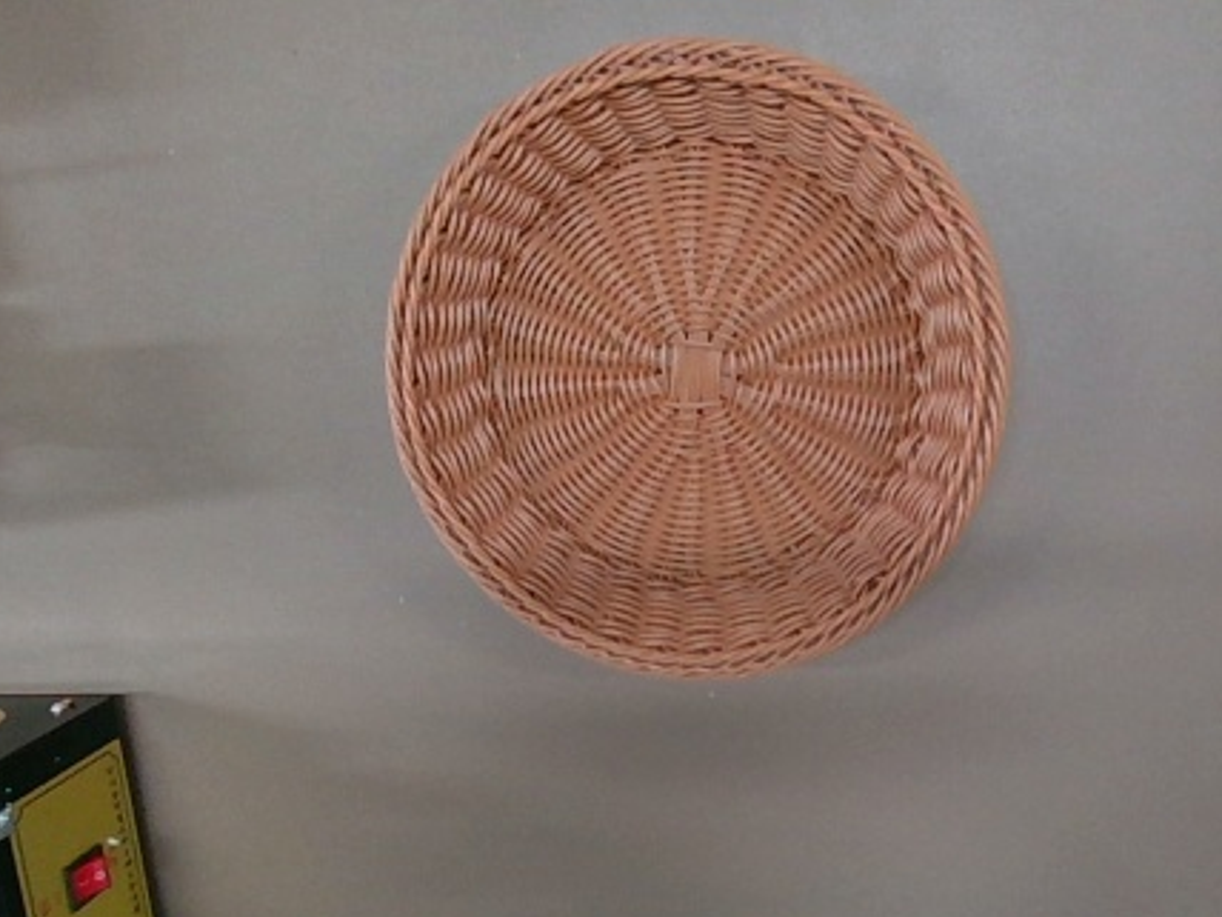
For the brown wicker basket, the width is 11 inches.
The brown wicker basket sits 22 inches from the camera.
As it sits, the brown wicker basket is 2 inches tall.
